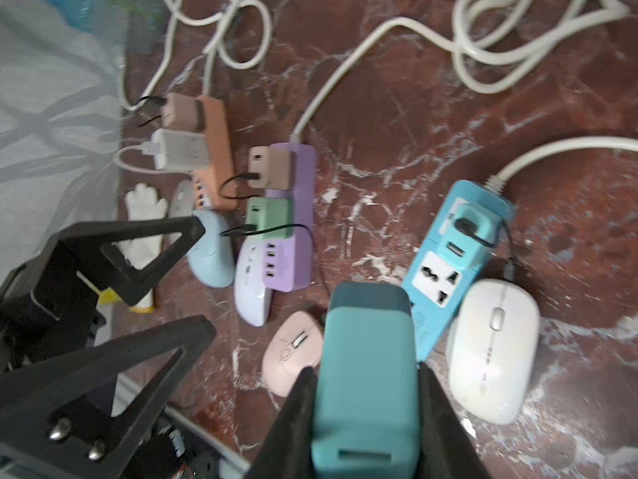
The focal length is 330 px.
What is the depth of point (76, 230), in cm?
21.9
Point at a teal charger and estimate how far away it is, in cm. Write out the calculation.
Location: (366, 412)
Endpoints: (318, 382), (417, 382)
Apparent size = 417 - 318 = 99 px
True size ~ 2.5 cm
Depth = focal length * true size / apparent size = 330 * 2.5 / 99 = 8.3 cm
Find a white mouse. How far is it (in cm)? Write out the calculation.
Location: (495, 327)
Endpoints: (475, 415), (506, 282)
Apparent size = sqrt((506 - 475)**2 + (415 - 282)**2) = 137 px
True size ~ 10.4 cm
Depth = focal length * true size / apparent size = 330 * 10.4 / 137 = 25.1 cm
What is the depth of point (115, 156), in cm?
70.4
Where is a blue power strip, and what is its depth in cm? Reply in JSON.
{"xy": [450, 260], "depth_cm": 22.9}
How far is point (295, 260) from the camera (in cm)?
36.9
